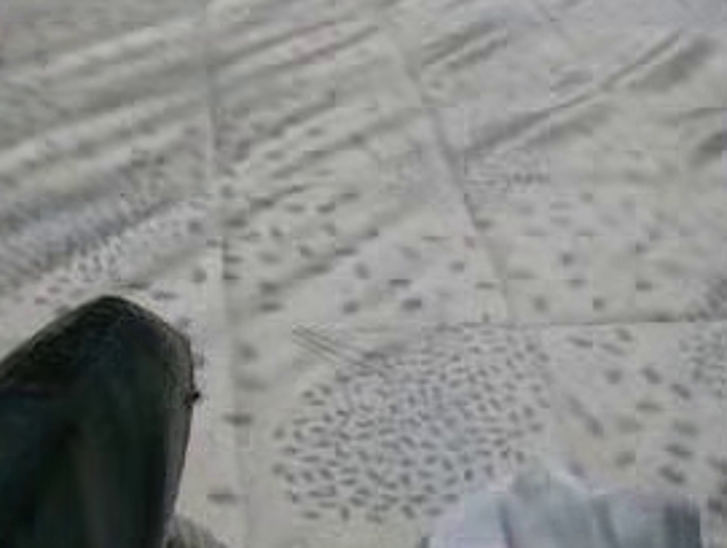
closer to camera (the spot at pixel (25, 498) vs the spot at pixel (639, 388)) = spot at pixel (25, 498)
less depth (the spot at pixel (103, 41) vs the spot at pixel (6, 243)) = spot at pixel (6, 243)
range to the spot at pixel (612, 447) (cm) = 32.7
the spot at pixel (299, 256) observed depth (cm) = 40.6
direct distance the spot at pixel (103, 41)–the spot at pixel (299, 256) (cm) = 21.9
